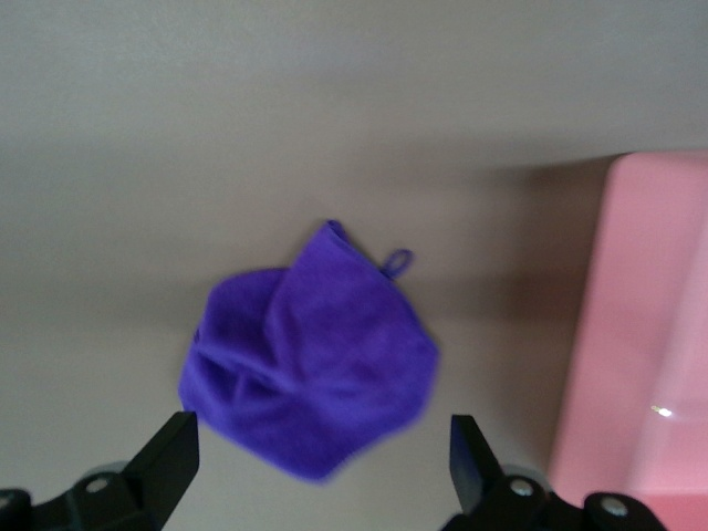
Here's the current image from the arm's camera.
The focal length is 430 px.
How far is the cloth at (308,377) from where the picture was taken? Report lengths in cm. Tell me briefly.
The cloth at (308,377) has a depth from the camera of 30.8 cm.
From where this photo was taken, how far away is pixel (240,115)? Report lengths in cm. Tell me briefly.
Relative to the camera, pixel (240,115) sits at a depth of 25.8 cm.
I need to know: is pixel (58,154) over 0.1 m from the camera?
Yep.
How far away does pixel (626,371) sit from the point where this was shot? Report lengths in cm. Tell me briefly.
The camera is separated from pixel (626,371) by 25.5 cm.
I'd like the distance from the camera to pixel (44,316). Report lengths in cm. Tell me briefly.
Pixel (44,316) sits 31.1 cm from the camera.
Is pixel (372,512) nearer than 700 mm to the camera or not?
Yep.
